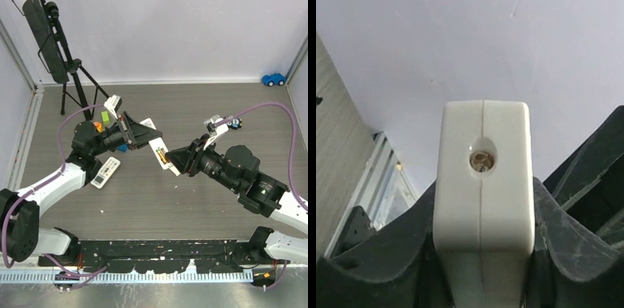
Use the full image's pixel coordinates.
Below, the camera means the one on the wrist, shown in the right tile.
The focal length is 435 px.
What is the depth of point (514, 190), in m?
0.087
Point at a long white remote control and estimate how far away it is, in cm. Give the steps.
Location: (482, 176)
Edge pixels: (433, 230), (534, 230)
Size in the image = 534 − 433 = 101 px
Actual size ≈ 2.0 cm
Distance = focal length × actual size ÷ size in the image = 435 × 2.0 ÷ 101 = 8.6 cm
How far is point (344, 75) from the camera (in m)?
0.751
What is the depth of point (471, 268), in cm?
9.1
